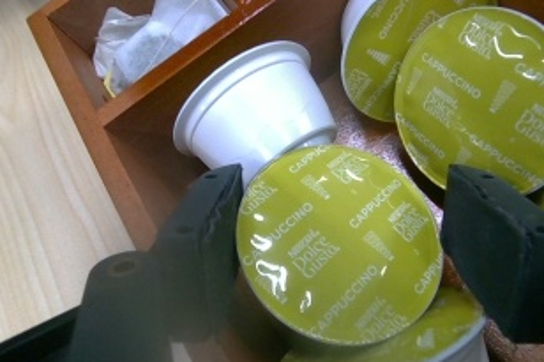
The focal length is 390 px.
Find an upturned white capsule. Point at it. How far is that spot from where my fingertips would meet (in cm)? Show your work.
Where the fingertips would meet: at (340, 191), depth ≈ 11.2 cm
Upturned white capsule: at (251, 117), depth ≈ 10.8 cm
Forward = object depth - fingertip depth = 10.8 - 11.2 = -0.4 cm
Right of the fingertips ≈ -2.5 cm
Down from the fingertips ≈ -2.1 cm
Total distance = sqrt(forward^2 + right^2 + down^2) = sqrt((-0.4)^2 + (-2.5)^2 + (-2.1)^2) = 3.3 cm
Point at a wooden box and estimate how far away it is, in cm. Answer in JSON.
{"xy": [76, 90], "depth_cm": 12.0}
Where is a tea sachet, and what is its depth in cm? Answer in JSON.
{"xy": [152, 25], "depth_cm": 14.6}
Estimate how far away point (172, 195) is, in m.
0.12
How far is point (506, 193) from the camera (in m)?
0.08
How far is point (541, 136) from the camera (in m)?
0.09
